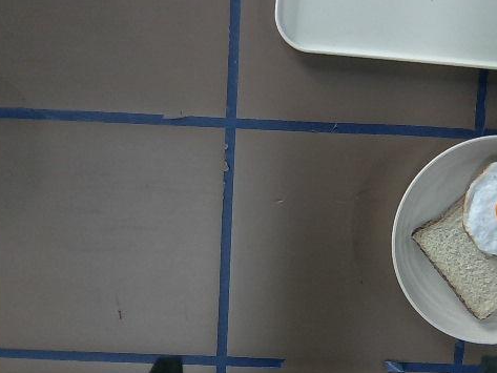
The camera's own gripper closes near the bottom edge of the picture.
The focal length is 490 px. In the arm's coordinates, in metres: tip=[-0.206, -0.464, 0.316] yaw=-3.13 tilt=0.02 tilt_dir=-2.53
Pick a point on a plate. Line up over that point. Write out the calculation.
Plate: at (419, 287)
Going straight down, the gripper lands at: (297, 220)
Error right in the picture ≈ 0.118 m
Error up in the picture ≈ -0.063 m
Picture right, in the arm's axes = (cos(yaw), sin(yaw)) = (cos(-3.13), sin(-3.13)) = (-1.000, -0.012)
Picture up, in the arm's axes = (-sin(yaw), cos(yaw)) = (0.012, -1.000)
Move = error right * picture right + error up * picture up = 0.118 * (-1.000, -0.012) + (-0.063) * (0.012, -1.000) = (-0.119, 0.062) m
Target = tip + move = (-0.206, -0.464) + (-0.119, 0.062) = (-0.325, -0.402) m
Length of the move = sqrt((-0.119)^2 + 0.062^2) = 0.134 m
Lined up before the move (within 0.02 m)? 0.134 >= 0.02, so no
